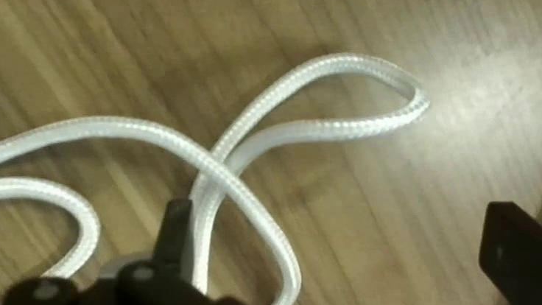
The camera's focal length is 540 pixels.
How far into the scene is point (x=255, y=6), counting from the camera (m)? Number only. 0.180
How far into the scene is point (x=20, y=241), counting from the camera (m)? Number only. 0.184
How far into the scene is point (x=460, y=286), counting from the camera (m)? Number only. 0.235
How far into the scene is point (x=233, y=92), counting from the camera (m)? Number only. 0.187
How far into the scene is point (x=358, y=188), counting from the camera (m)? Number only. 0.210
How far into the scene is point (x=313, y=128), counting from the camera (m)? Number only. 0.189
